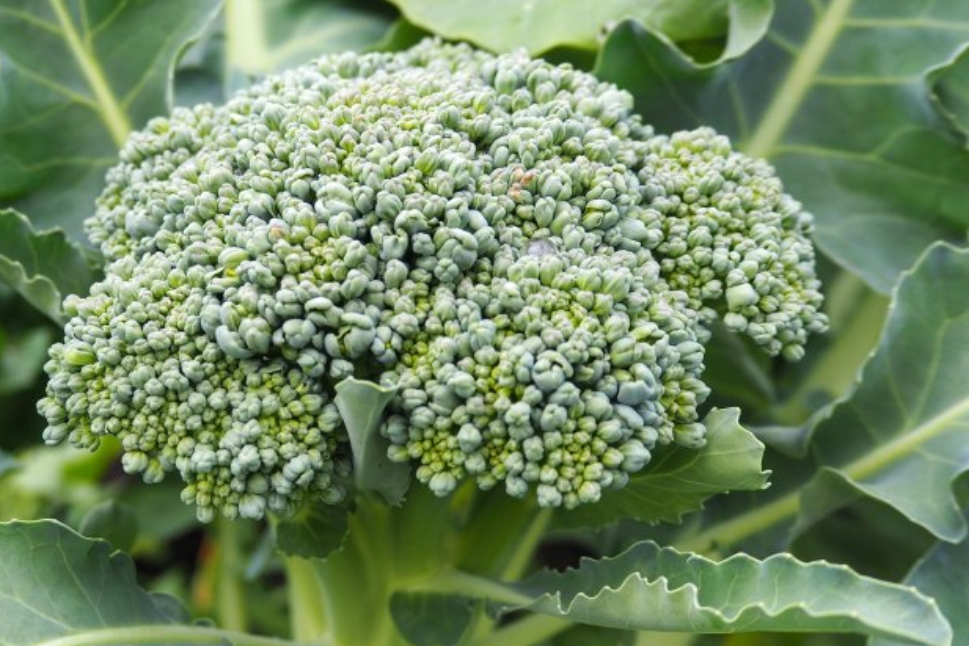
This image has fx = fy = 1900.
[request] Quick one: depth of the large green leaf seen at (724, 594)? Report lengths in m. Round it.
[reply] ~0.33 m
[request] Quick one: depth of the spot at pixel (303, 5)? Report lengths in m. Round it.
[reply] ~0.49 m
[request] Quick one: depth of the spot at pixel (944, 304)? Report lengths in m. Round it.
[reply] ~0.40 m
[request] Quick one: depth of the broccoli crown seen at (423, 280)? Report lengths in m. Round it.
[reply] ~0.35 m
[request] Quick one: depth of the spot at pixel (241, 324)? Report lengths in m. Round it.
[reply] ~0.35 m
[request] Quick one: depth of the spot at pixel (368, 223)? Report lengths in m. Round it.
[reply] ~0.35 m
